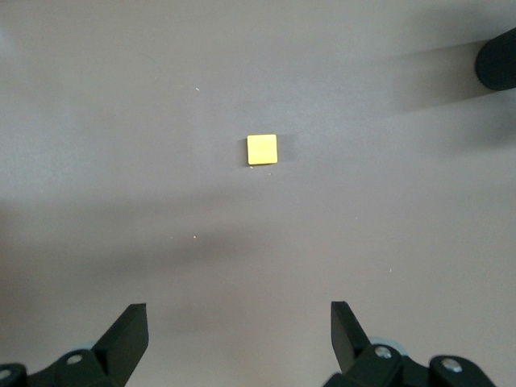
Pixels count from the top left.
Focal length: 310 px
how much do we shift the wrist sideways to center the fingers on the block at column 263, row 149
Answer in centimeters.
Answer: 2.0 centimeters to the right
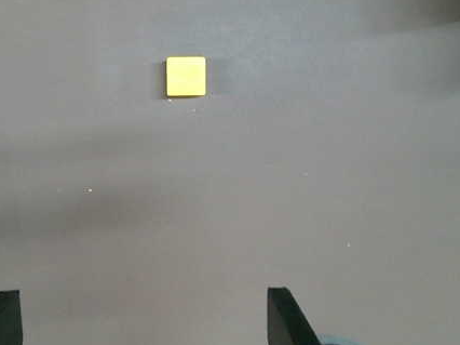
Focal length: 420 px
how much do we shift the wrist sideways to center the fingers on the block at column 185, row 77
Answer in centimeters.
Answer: 3.1 centimeters to the right
